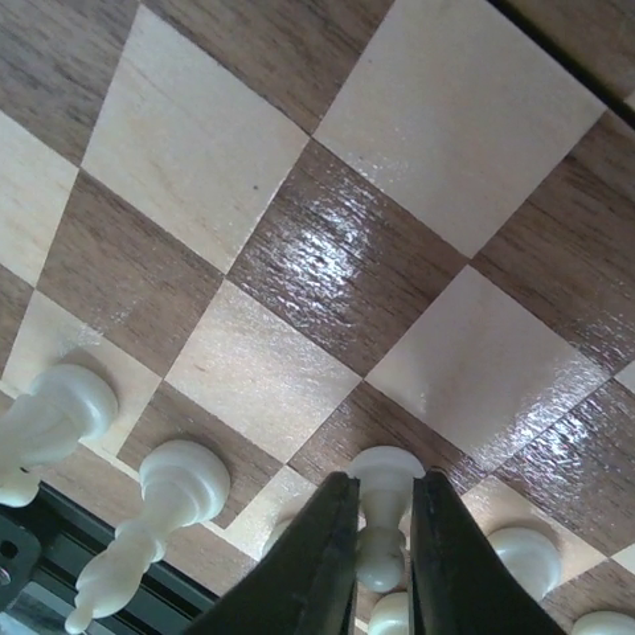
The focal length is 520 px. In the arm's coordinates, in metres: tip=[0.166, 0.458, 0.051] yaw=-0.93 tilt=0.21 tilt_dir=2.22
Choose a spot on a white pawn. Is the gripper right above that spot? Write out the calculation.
White pawn: at (384, 494)
Going straight down, the gripper lands at: (390, 500)
Error right in the image ≈ -0.001 m
Error up in the image ≈ 0.004 m
Image right, in the arm's axes = (cos(yaw), sin(yaw)) = (cos(-0.93), sin(-0.93)) = (0.598, -0.802)
Image up, in the arm's axes = (-sin(yaw), cos(yaw)) = (0.802, 0.598)
Move = error right × image right + error up × image up = -0.001 × (0.598, -0.802) + 0.004 × (0.802, 0.598) = (0.003, 0.003) m
Goal = tip + move = (0.166, 0.458) + (0.003, 0.003) = (0.169, 0.461) m
Length of the move = √(0.003² + 0.003²) = 0.004 m
Lined up (within 0.02 m)? 0.004 < 0.02, so yes
